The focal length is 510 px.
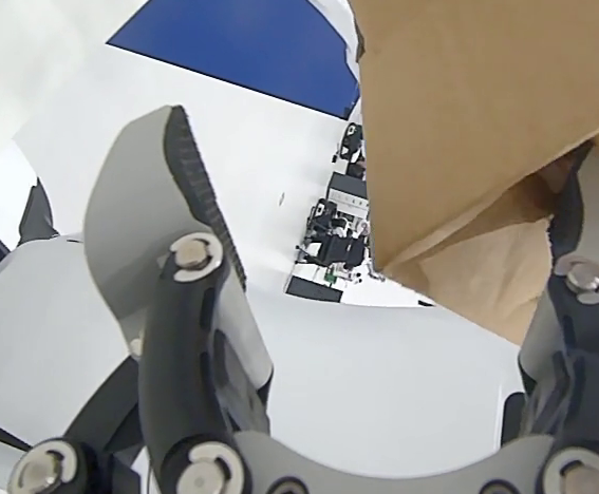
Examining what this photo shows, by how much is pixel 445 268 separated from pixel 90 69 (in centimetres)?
170.2

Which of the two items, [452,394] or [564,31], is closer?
[564,31]

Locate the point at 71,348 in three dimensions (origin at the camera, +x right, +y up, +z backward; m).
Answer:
(-0.179, -0.078, -0.454)

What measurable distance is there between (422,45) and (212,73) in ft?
3.975

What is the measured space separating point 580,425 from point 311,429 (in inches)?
14.73

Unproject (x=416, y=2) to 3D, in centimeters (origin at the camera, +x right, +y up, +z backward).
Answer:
(3.1, 6.6, -12.6)

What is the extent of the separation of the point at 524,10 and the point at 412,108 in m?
0.034

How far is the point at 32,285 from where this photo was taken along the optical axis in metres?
0.482

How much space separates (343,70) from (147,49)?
0.513 meters

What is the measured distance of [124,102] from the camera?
1829 mm

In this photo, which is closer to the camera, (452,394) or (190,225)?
(190,225)

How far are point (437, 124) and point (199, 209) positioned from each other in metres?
0.054

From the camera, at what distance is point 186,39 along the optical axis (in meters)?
1.209

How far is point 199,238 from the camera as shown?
93mm

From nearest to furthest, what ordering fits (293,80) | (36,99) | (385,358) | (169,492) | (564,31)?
1. (169,492)
2. (564,31)
3. (36,99)
4. (385,358)
5. (293,80)

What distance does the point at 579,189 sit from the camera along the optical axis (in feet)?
0.336

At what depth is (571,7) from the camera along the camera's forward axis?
0.090 m

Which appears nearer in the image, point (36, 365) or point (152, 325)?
point (152, 325)

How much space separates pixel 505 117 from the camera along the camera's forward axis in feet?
0.314

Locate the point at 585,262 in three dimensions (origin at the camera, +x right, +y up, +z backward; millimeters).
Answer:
(53, -4, -88)

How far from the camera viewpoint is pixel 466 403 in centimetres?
39.7

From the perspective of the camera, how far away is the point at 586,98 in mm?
84

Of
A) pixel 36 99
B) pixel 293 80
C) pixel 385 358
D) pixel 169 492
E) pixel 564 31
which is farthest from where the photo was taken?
pixel 293 80
